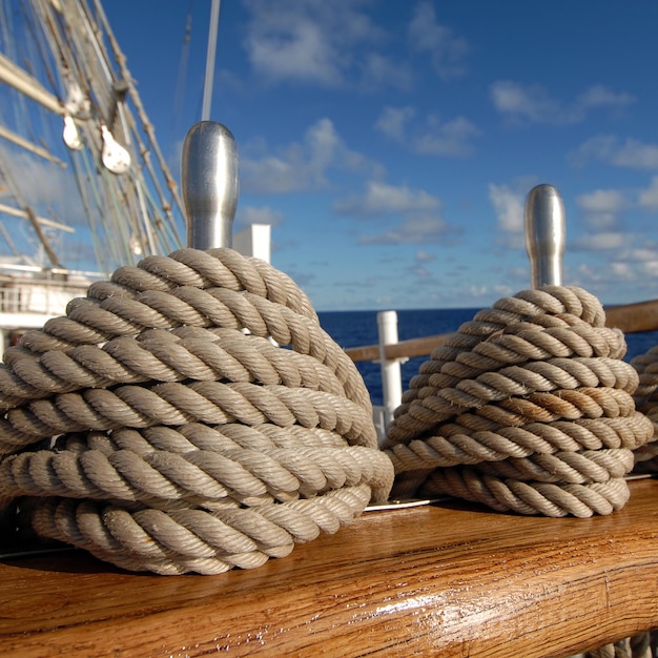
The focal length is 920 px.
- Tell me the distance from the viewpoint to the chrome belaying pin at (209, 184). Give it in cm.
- 85.2 centimetres.
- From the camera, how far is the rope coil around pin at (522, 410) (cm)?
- 92.8 centimetres.
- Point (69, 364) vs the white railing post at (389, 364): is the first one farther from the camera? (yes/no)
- No.
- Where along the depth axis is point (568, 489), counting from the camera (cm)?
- 92.7 centimetres.
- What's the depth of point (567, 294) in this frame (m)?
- 0.961 metres.
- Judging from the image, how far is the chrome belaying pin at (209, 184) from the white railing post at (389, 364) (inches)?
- 79.4 inches.
